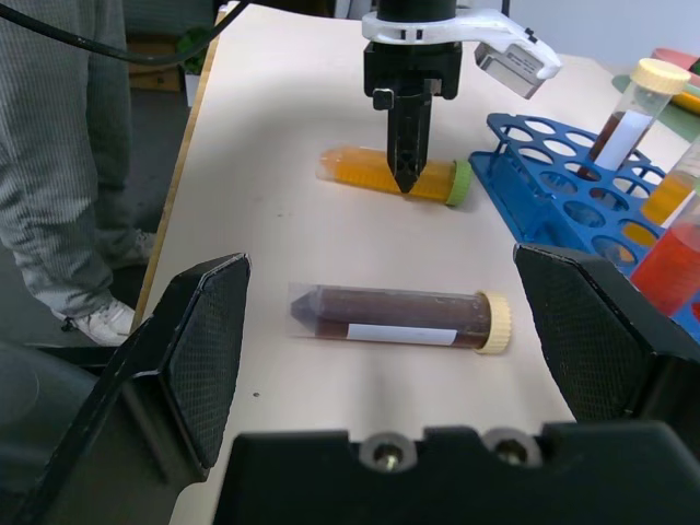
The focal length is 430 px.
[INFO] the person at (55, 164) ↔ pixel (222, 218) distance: 59.1cm
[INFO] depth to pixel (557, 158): 32.7cm
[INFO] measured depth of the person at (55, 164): 69.6cm
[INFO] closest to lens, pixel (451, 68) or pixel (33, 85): pixel (451, 68)
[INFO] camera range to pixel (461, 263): 28.7cm
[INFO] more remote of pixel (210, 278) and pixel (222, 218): pixel (222, 218)
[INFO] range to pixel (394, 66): 26.4cm
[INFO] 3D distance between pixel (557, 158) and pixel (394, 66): 15.1cm
